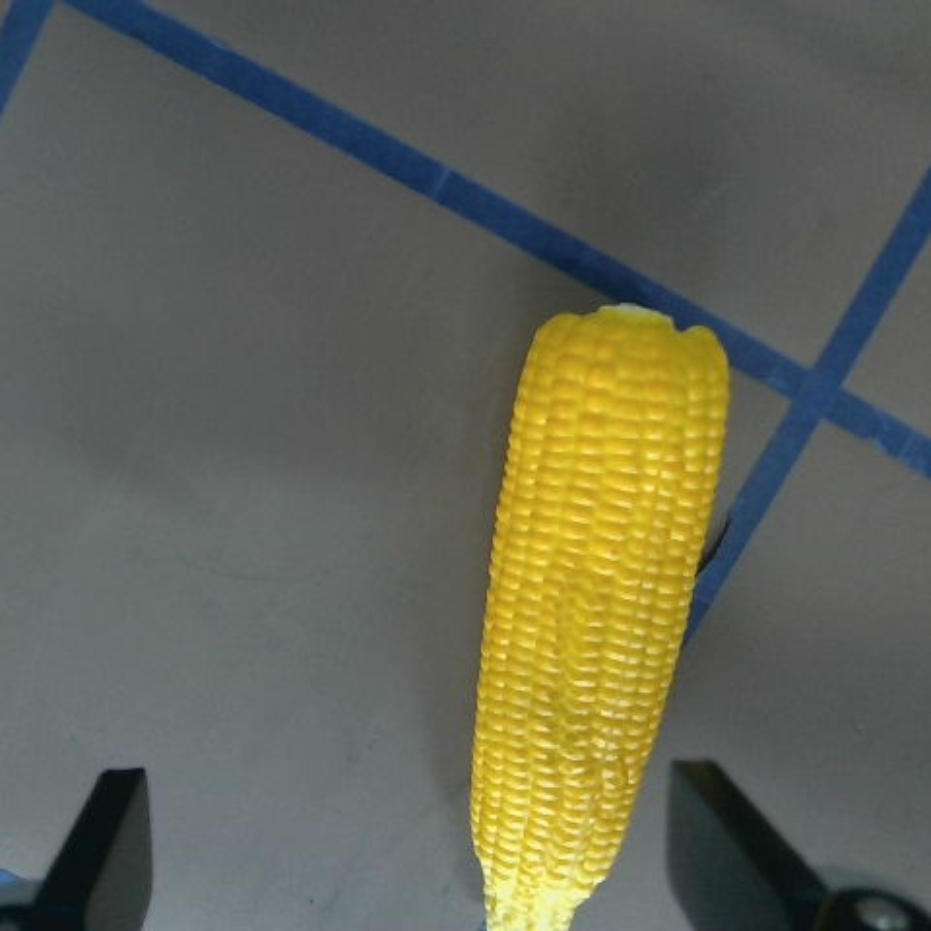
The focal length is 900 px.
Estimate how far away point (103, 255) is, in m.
0.244
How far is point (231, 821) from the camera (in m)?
0.268
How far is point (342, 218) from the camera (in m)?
0.244
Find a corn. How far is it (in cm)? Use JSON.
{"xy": [621, 402], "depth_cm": 20.9}
